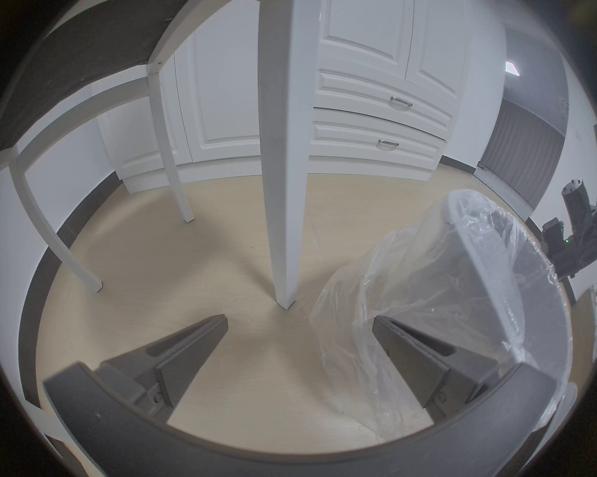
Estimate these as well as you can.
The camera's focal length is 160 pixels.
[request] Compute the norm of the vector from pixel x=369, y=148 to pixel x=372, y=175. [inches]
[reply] 5.6 in
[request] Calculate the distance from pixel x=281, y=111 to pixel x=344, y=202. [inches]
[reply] 18.9 in
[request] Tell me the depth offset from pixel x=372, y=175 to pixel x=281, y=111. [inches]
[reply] -24.8 in
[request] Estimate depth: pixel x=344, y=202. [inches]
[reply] 20.5 in
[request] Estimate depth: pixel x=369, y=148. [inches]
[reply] 23.3 in
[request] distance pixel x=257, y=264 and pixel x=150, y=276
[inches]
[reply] 10.2 in
